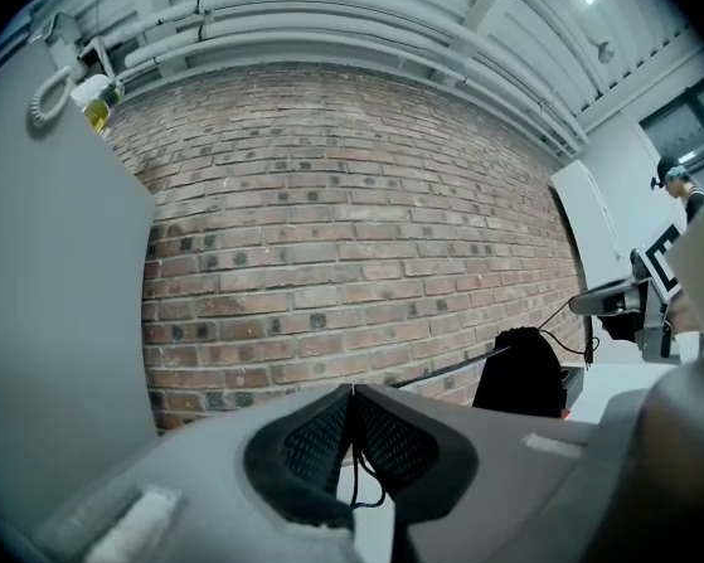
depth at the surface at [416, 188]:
61 cm
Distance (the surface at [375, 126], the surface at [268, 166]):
46 cm
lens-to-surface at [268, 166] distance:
51 cm
